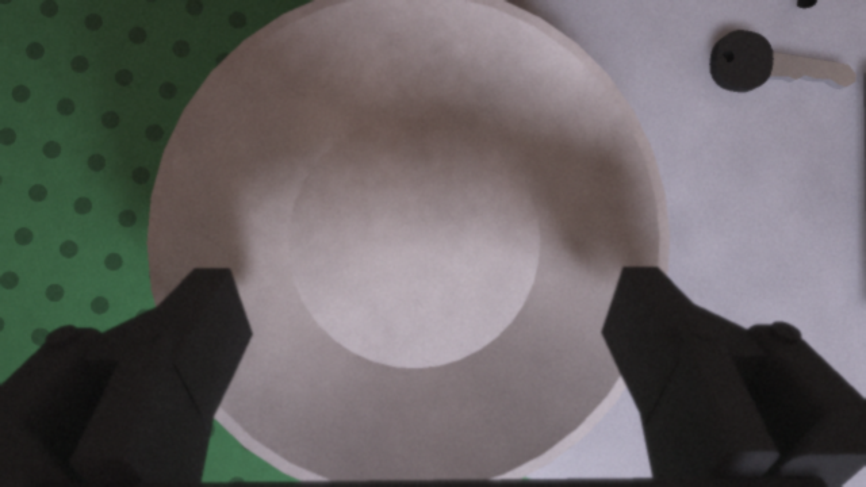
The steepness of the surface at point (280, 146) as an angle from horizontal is 31 degrees.
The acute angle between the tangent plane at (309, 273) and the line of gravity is 90 degrees.
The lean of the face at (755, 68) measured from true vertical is 90 degrees.
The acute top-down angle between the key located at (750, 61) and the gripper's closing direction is 8 degrees.
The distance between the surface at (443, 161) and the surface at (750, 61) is 0.106 m.
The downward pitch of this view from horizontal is 87 degrees.
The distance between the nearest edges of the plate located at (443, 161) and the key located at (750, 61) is 0.046 m.
